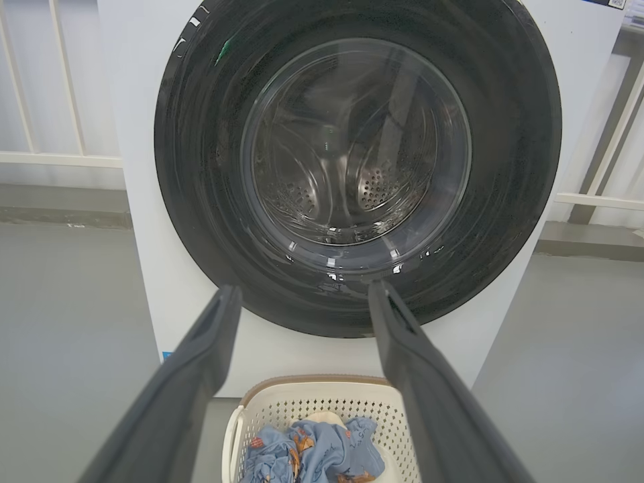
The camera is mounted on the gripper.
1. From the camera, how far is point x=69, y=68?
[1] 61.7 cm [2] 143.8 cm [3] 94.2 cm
3
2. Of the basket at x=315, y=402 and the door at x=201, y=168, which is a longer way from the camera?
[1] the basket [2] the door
1
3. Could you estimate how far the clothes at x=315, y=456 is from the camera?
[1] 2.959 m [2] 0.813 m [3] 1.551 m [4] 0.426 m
4
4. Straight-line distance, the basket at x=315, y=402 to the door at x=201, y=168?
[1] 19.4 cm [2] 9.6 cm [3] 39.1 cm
3
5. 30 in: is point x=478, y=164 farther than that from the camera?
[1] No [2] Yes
1
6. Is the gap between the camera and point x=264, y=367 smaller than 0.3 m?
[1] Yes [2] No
2
